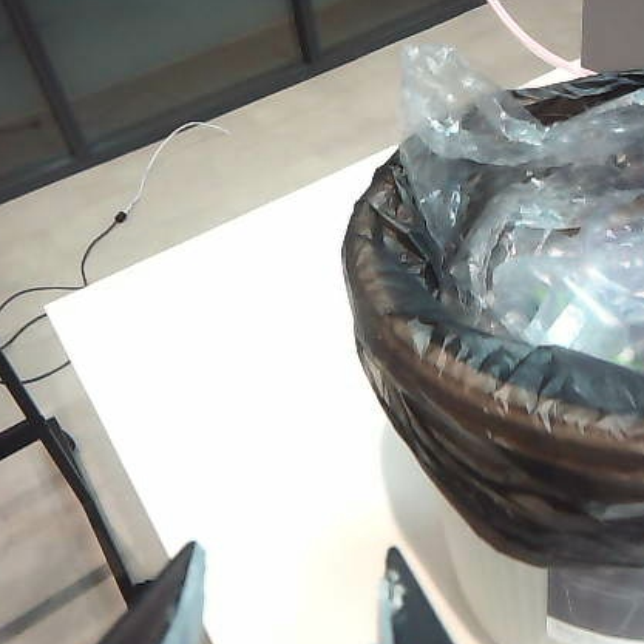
Question: Tell me the sideways distance I'd have to cover to line up with the wrinkled black garbage bag located at (573, 459). Roughly is fine.
Answer: 0.07 m right

